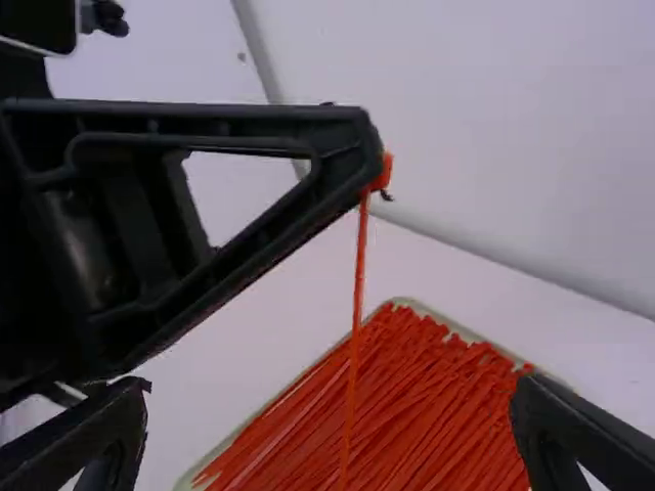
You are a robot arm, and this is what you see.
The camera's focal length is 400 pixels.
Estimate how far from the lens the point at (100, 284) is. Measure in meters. approx. 0.085 m
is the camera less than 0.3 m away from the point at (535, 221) no
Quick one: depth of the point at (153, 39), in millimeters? approx. 633 mm
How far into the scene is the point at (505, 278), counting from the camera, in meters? approx. 0.547 m
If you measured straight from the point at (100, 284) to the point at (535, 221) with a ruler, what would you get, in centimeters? approx. 53.6 cm
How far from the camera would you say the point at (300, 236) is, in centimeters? approx. 8.5 cm
